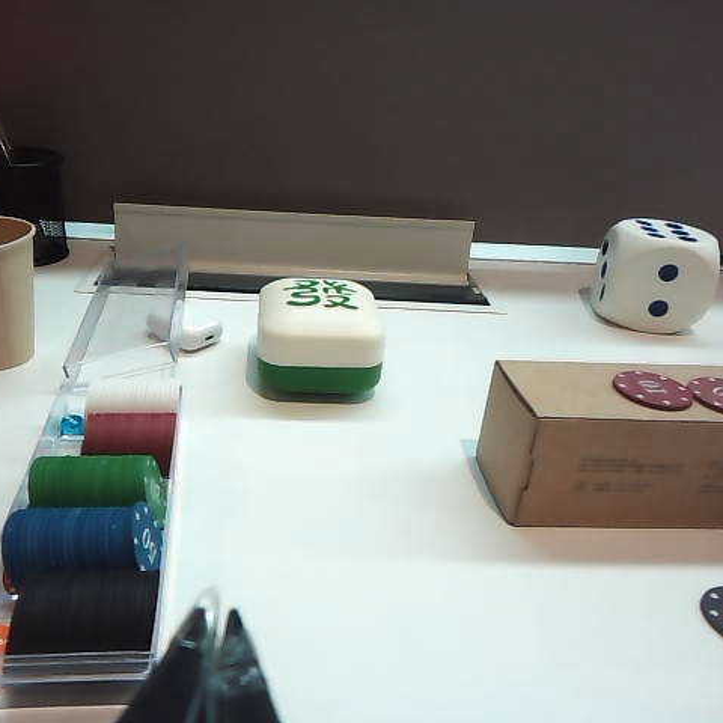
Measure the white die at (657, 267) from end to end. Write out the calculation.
Real size ≈ 9.8 cm
Endpoints: (646, 330), (666, 222)
Size in pixels = √((666 - 646)² + (330 - 222)²) = 110 px
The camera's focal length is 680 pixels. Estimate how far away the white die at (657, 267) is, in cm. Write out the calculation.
Depth = focal length · real size / size in pixels = 680 · 9.8 / 110 = 60.6 cm
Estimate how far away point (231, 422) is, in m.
0.441
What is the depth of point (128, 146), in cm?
70.4
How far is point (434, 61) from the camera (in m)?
0.657
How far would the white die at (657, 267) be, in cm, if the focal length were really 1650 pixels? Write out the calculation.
Depth = focal length · real size / size in pixels = 1650 · 9.8 / 110 = 147.0 cm
